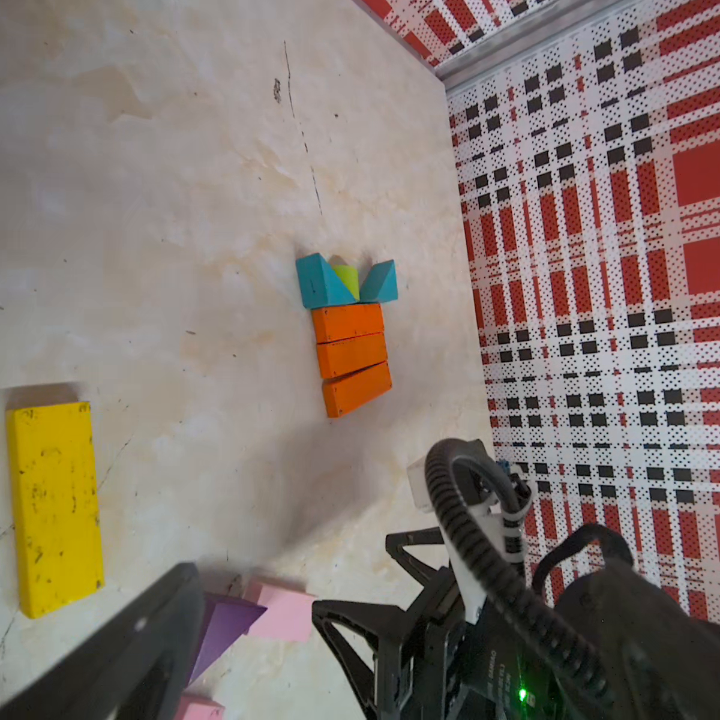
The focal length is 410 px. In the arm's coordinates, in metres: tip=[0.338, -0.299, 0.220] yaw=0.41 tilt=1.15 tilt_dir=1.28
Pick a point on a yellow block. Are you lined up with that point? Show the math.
Yellow block: at (49, 433)
Going straight down, the gripper lands at: (83, 537)
Gap right in the image ≈ -0.023 m
Gap up in the image ≈ 0.044 m
Image right, in the arm's axes = (cos(yaw), sin(yaw)) = (cos(0.41), sin(0.41)) = (0.917, 0.399)
Image up, in the arm's axes = (-sin(yaw), cos(yaw)) = (-0.399, 0.917)
Move = gap right · image right + gap up · image up = -0.023 · (0.917, 0.399) + 0.044 · (-0.399, 0.917) = (-0.039, 0.031) m
Target = tip + move = (0.338, -0.299) + (-0.039, 0.031) = (0.299, -0.268) m
Length of the move = √((-0.039)² + 0.031²) = 0.050 m
Lined up (within 0.02 m)? 0.050 ≥ 0.02, so no
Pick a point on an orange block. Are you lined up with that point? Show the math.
Orange block: at (357, 388)
Going straight down, the gripper lands at: (83, 537)
Gap right in the image ≈ 0.199 m
Gap up in the image ≈ 0.106 m
Image right, in the arm's axes = (cos(yaw), sin(yaw)) = (cos(0.41), sin(0.41)) = (0.917, 0.399)
Image up, in the arm's axes = (-sin(yaw), cos(yaw)) = (-0.399, 0.917)
Move = gap right · image right + gap up · image up = 0.199 · (0.917, 0.399) + 0.106 · (-0.399, 0.917) = (0.140, 0.177) m
Target = tip + move = (0.338, -0.299) + (0.140, 0.177) = (0.478, -0.122) m
Length of the move = √(0.140² + 0.177²) = 0.226 m
Lined up (within 0.02 m)? 0.226 ≥ 0.02, so no
